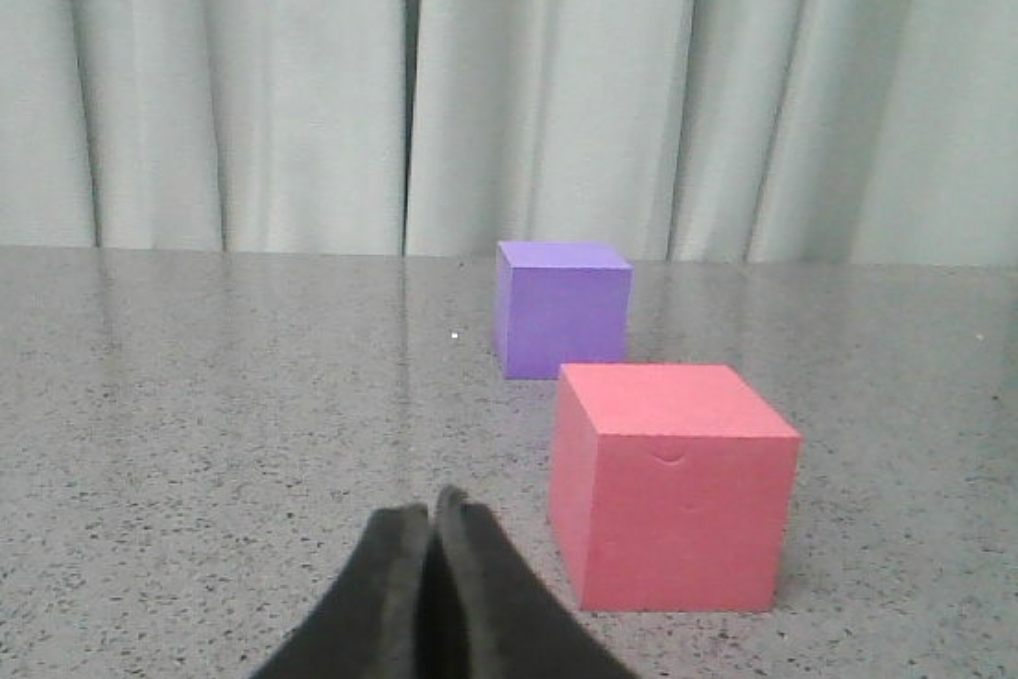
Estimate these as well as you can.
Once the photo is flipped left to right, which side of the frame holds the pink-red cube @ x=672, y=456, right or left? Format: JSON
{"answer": "left"}
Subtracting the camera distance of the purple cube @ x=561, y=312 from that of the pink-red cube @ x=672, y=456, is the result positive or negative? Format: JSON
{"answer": "negative"}
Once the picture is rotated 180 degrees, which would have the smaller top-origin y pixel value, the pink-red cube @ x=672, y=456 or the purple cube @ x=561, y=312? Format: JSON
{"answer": "the pink-red cube"}
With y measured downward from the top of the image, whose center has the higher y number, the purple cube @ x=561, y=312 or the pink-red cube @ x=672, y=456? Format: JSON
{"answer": "the pink-red cube"}
